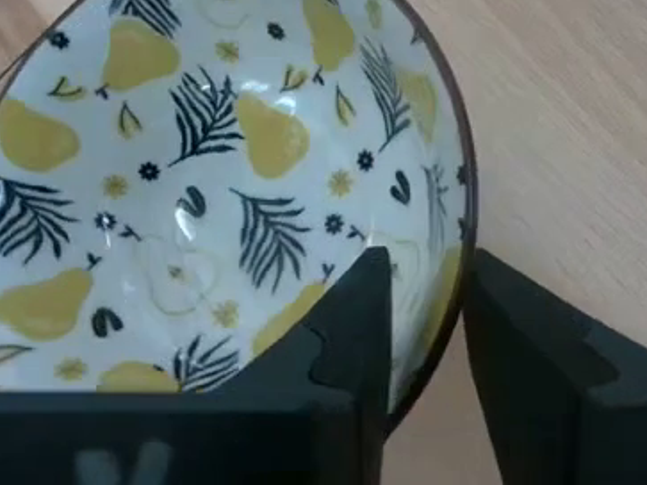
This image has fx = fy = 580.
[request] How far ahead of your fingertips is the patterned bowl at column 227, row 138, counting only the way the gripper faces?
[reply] 5.3 centimetres.
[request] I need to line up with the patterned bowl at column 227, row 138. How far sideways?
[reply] 4.9 centimetres to the left.
